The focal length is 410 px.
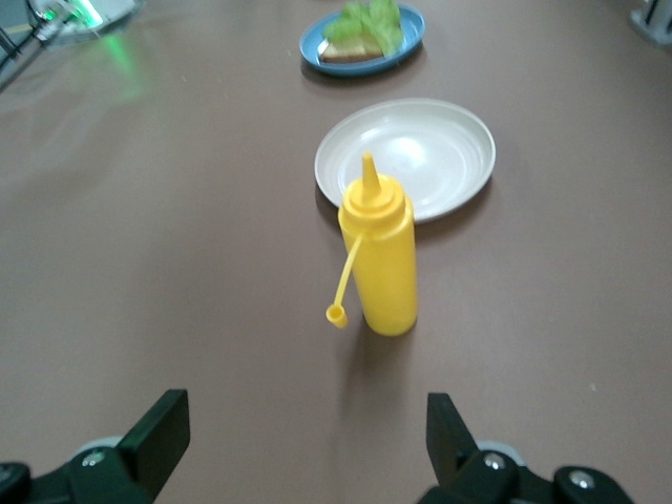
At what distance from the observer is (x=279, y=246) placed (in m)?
0.439

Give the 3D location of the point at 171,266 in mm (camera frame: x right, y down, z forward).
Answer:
(-185, 14, 450)

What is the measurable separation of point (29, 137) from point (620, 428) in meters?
0.895

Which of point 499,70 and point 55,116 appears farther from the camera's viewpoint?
point 55,116

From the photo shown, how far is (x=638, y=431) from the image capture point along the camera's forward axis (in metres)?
0.277

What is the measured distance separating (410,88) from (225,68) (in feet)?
1.122

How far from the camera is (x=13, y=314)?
17.77 inches

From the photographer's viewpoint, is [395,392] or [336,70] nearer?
[395,392]

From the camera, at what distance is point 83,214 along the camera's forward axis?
535mm

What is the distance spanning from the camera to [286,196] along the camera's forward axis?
48.3 cm

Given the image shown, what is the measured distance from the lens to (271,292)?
1.326ft

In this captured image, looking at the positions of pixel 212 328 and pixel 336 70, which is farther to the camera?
pixel 336 70

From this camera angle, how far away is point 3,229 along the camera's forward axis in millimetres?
549

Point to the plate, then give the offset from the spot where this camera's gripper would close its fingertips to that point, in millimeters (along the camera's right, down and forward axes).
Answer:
[363,66], offset (48, -333, 428)

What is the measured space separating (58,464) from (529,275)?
17.20 inches

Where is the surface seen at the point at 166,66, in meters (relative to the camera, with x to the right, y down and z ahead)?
(-0.323, -0.351, 0.757)

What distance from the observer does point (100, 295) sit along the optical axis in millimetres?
444

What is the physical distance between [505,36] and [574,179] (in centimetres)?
31.4
